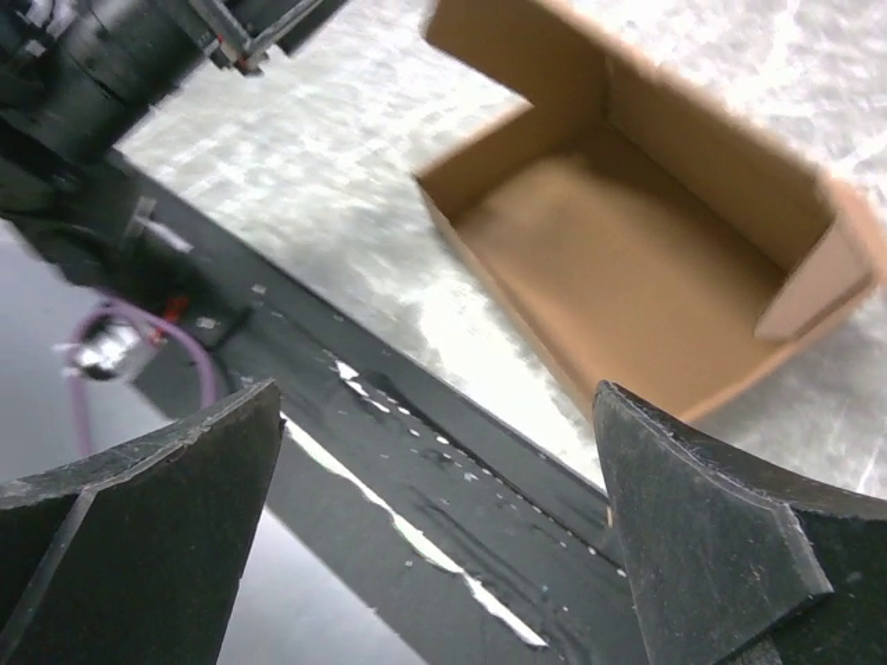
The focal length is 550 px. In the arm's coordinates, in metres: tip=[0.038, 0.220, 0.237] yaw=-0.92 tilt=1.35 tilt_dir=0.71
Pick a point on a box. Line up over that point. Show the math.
Box: pixel (667, 252)
Going straight down, the gripper lands at: (533, 516)
Error right in the image ≈ 0.112 m
Error up in the image ≈ 0.188 m
Image right, in the arm's axes = (cos(yaw), sin(yaw)) = (cos(-0.92), sin(-0.92)) = (0.606, -0.796)
Image up, in the arm's axes = (-sin(yaw), cos(yaw)) = (0.796, 0.606)
Move = error right * image right + error up * image up = 0.112 * (0.606, -0.796) + 0.188 * (0.796, 0.606) = (0.218, 0.025) m
Goal = tip + move = (0.038, 0.220) + (0.218, 0.025) = (0.256, 0.245) m
Distance to move = sqrt(0.218^2 + 0.025^2) = 0.219 m
Already lined up (within 0.02 m)? 0.219 >= 0.02, so no
